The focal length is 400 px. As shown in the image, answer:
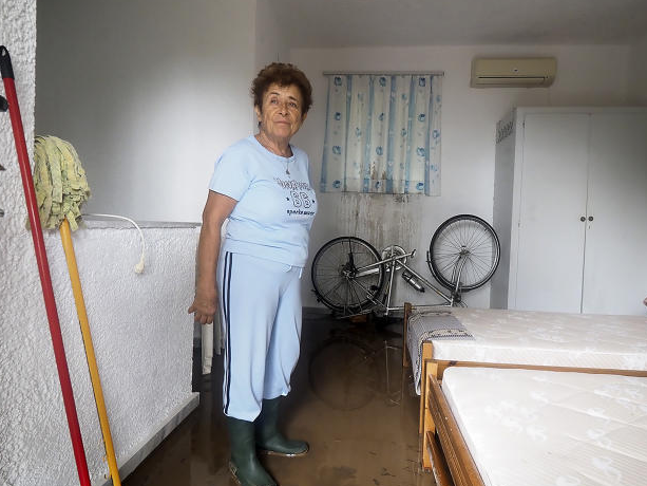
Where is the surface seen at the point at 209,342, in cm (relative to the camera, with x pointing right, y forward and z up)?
(-69, 244, -61)

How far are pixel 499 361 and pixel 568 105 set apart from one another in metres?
3.26

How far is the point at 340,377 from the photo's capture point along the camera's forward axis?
2.44 m

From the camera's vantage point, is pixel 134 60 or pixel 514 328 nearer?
pixel 514 328

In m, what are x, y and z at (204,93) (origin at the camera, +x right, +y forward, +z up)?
(-0.83, 2.86, 1.04)

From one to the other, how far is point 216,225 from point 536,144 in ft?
9.80

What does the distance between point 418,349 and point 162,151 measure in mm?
2286

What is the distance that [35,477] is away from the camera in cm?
103

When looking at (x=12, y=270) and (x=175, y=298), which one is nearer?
(x=12, y=270)

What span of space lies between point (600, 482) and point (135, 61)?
11.2 feet

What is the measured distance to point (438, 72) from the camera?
391 cm

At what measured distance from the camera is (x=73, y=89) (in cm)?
311

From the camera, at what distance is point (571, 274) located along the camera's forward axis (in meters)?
3.28

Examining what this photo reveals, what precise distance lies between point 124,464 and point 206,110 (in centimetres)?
224

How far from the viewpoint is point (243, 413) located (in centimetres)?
134

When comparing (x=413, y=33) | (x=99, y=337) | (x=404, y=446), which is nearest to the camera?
(x=99, y=337)

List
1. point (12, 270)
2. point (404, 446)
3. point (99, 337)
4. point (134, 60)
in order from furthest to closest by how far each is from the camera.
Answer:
point (134, 60) → point (404, 446) → point (99, 337) → point (12, 270)

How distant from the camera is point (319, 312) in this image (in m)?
4.18

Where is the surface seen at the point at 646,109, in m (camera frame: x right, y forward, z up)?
(2.54, 3.13, 1.04)

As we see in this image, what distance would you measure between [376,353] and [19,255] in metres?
2.42

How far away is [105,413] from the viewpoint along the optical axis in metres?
1.11

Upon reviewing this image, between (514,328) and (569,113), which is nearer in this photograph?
(514,328)

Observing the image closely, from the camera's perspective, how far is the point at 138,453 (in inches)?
57.9
